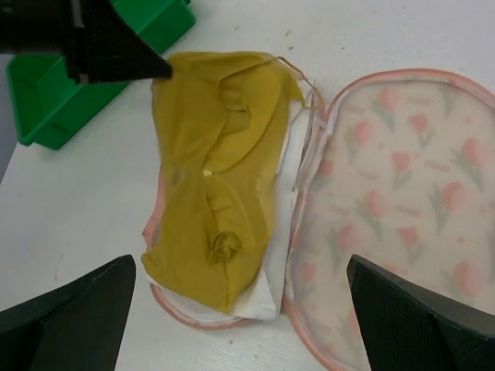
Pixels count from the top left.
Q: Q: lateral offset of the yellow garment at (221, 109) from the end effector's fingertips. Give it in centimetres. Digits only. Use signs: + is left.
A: +2.2
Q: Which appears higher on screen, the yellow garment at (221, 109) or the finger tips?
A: the yellow garment at (221, 109)
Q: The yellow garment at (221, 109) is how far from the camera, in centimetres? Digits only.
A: 40.9
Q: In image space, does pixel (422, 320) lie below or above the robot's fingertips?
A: below
